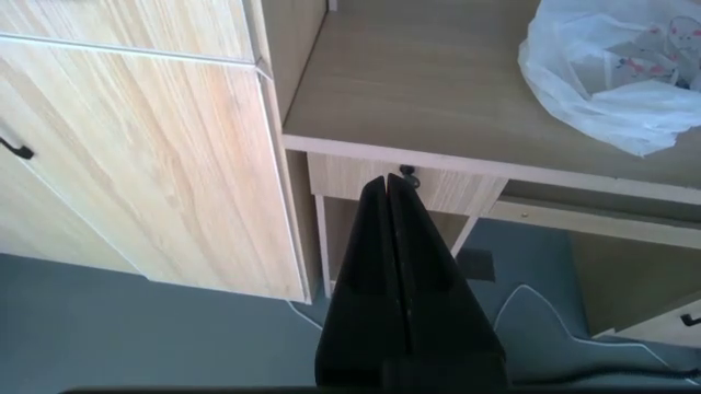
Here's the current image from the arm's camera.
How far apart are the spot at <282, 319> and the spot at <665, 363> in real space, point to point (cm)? 115.7
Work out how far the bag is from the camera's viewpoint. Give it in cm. 45.3
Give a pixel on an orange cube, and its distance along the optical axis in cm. not visible
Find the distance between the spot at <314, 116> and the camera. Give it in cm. 48.4
